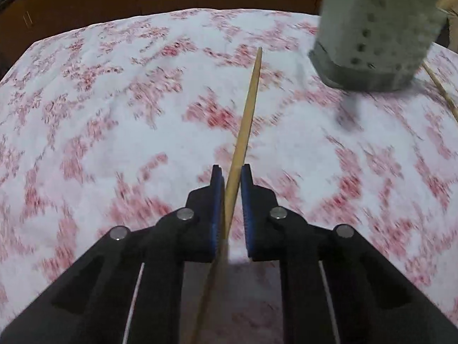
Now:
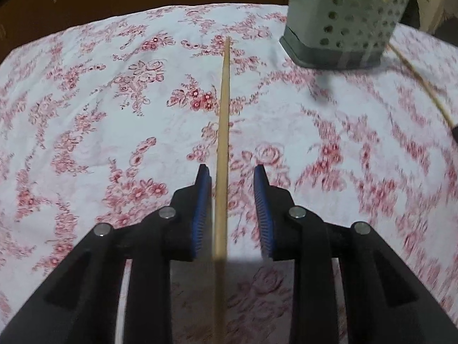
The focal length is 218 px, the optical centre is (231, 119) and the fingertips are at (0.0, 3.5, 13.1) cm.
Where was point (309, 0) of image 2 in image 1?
[342, 14]
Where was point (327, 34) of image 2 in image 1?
[358, 53]
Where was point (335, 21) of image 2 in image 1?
[368, 39]
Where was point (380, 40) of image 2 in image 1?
[413, 63]
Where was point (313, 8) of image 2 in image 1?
[346, 22]
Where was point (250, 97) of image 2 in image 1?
[270, 117]
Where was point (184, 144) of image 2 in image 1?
[195, 164]
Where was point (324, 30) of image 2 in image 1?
[357, 48]
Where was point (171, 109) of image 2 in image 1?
[186, 124]
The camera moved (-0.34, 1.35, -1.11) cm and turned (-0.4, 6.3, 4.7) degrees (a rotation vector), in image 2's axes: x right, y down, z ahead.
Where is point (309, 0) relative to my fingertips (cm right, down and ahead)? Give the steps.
In image 1: (342, 14)
Lens distortion: too large to triangulate
Depth by eye ≈ 15.8 cm
Right of the camera ≈ 6.7 cm
Down from the camera ≈ -10.1 cm
Offset = (right, down, depth) − fingertips = (6.7, -10.1, 15.8) − (0.0, 3.5, 13.1) = (6.7, -13.6, 2.7) cm
Between the fingers? no
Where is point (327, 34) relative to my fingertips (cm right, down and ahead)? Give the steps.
In image 1: (358, 53)
Lens distortion: significant, but it mostly cancels in the depth
Without the rotation = (358, 53) rotated by (0.4, -6.3, -4.7) degrees = (323, 46)
Disparity in y = 46 − 34 = 12 px
Pixels from centre = 46 − 119 = -73 px
Depth = (focal length × move down − pixels from centre × move ahead) ÷ disparity = (218 × 1.35 − (-73) × (-1.11)) ÷ 12 = (294.3 − 81.03) ÷ 12 = 213.27 ÷ 12 = 17.8 cm
Right of the camera ≈ 8.9 cm
Down from the camera ≈ -7.9 cm
Offset = (right, down, depth) − fingertips = (8.9, -7.9, 17.8) − (0.0, 3.5, 13.1) = (8.9, -11.4, 4.7) cm
Between the fingers? no
